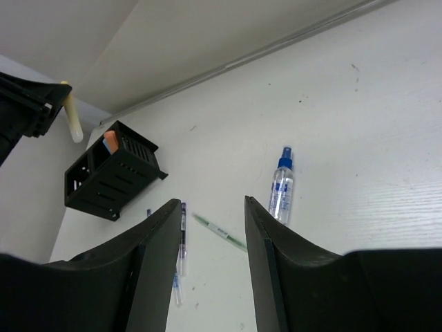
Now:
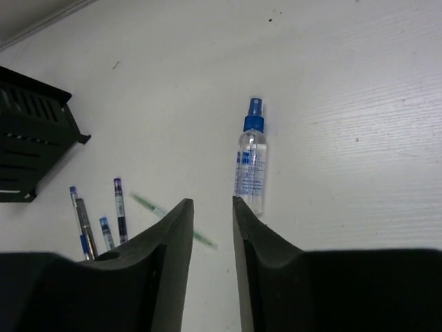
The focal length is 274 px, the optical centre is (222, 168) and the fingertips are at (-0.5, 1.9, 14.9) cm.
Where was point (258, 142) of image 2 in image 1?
[287, 176]
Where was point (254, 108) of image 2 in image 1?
[286, 154]
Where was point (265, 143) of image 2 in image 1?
[292, 178]
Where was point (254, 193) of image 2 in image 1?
[283, 211]
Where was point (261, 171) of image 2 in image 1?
[288, 196]
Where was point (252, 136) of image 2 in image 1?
[283, 171]
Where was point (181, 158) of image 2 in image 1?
[232, 188]
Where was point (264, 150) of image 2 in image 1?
[291, 183]
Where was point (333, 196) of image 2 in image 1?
[340, 213]
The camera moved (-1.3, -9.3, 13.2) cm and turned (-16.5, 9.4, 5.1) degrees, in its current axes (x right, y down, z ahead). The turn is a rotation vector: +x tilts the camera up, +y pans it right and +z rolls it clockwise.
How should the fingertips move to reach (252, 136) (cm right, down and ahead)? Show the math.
In image 1: (283, 171)
Lens distortion: small
Corrected for the turn = (283, 171) rotated by (16.5, -9.4, -5.1) degrees = (235, 87)
Shift in y = 87 − 136 = -49 px
Pixels from centre = 87 − 168 = -81 px
Depth = (focal length × move down − pixels from centre × move ahead) ÷ shift = (274 × (-9.3) − (-81) × 13.2) ÷ (-49) = (-2548.2 − (-1069.2)) ÷ (-49) = -1479 ÷ (-49) = 30.2 cm
Right of the camera = (x − centre x) × depth ÷ focal length = (252 − 222) × 30.2 ÷ 274 = 3.3 cm
Down from the camera = (y − centre y) × depth ÷ focal length = (136 − 168) × 30.2 ÷ 274 = -3.5 cm
From the fingertips = (right, down, depth) − fingertips = (3.3, -3.5, 30.2) − (-0.5, 1.9, 14.9) = (3.8, -5.4, 15.3) cm
Is that point where the fingertips would close? no
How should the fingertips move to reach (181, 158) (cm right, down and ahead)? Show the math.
In image 1: (232, 188)
Lens distortion: small
Corrected for the turn = (232, 188) rotated by (16.5, -9.4, -5.1) degrees = (185, 109)
Shift in y = 109 − 158 = -49 px
Pixels from centre = 109 − 168 = -59 px
Depth = (focal length × move down − pixels from centre × move ahead) ÷ shift = (274 × (-9.3) − (-59) × 13.2) ÷ (-49) = (-2548.2 − (-778.8)) ÷ (-49) = -1769.4 ÷ (-49) = 36.1 cm
Right of the camera = (x − centre x) × depth ÷ focal length = (181 − 222) × 36.1 ÷ 274 = -5.4 cm
Down from the camera = (y − centre y) × depth ÷ focal length = (158 − 168) × 36.1 ÷ 274 = -1.3 cm
From the fingertips = (right, down, depth) − fingertips = (-5.4, -1.3, 36.1) − (-0.5, 1.9, 14.9) = (-4.9, -3.2, 21.2) cm
Is that point where the fingertips would close? no
